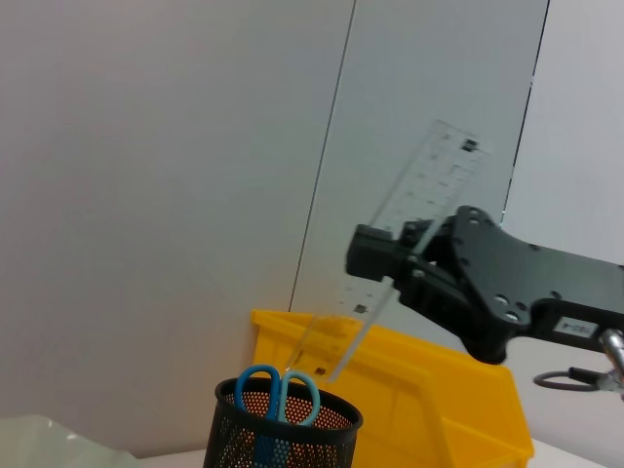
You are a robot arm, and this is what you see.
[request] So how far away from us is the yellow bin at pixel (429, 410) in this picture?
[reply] 15.8 inches
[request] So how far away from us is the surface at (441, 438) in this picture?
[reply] 15.5 inches
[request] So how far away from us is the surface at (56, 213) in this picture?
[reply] 15.3 inches
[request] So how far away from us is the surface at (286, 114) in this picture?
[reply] 20.6 inches
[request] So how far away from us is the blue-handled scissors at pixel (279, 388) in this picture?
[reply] 13.6 inches
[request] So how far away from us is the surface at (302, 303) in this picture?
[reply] 22.7 inches
